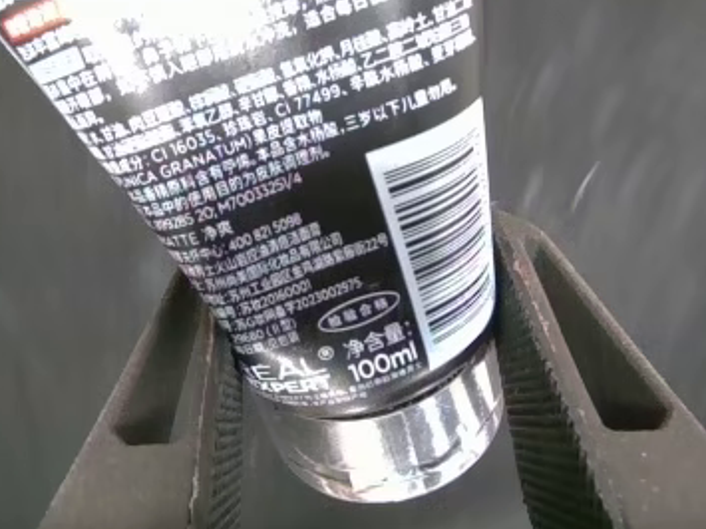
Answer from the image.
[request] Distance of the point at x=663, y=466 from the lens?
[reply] 7.5 centimetres
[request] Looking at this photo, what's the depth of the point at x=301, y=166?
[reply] 7.3 centimetres
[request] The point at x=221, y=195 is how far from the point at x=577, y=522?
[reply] 5.8 centimetres
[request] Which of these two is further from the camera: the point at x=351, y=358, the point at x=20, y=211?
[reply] the point at x=20, y=211
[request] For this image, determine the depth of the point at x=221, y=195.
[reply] 7.5 centimetres
